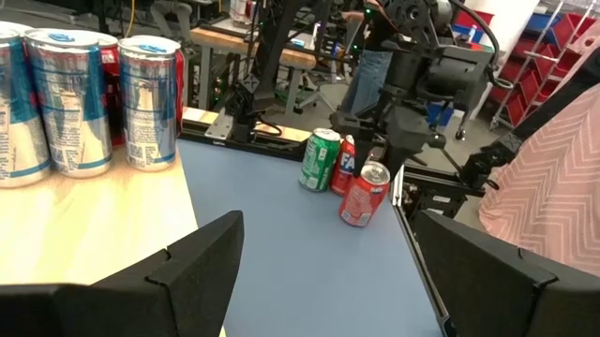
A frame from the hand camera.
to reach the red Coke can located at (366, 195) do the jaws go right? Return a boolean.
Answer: true
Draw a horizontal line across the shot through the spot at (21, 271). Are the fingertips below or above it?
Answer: above
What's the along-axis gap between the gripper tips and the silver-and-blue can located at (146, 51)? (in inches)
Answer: 7.9 in
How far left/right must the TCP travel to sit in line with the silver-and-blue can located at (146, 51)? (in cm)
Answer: 15.5 cm left
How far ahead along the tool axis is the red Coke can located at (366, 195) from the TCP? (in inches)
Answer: 15.4 in
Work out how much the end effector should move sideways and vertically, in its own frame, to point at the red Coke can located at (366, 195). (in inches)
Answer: 3.9 in right, 6.5 in down
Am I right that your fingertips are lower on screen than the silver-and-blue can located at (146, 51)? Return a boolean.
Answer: true
